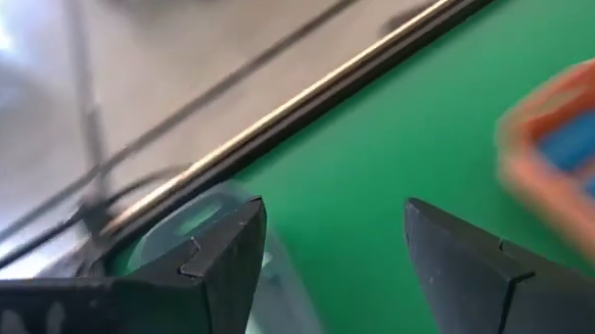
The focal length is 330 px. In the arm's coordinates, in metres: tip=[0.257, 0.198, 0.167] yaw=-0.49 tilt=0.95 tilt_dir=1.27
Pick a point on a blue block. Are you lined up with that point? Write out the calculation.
Blue block: at (594, 130)
Going straight down, the gripper lands at: (377, 297)
Error right in the picture ≈ 0.158 m
Error up in the picture ≈ 0.090 m
Picture right, in the arm's axes = (cos(yaw), sin(yaw)) = (cos(-0.49), sin(-0.49)) = (0.882, -0.471)
Picture up, in the arm's axes = (-sin(yaw), cos(yaw)) = (0.471, 0.882)
Move = error right · picture right + error up · picture up = 0.158 · (0.882, -0.471) + 0.090 · (0.471, 0.882) = (0.182, 0.005) m
Target = tip + move = (0.257, 0.198) + (0.182, 0.005) = (0.439, 0.203) m
Distance to move = √(0.182² + 0.005²) = 0.182 m
Lined up (within 0.02 m)? 0.182 ≥ 0.02, so no
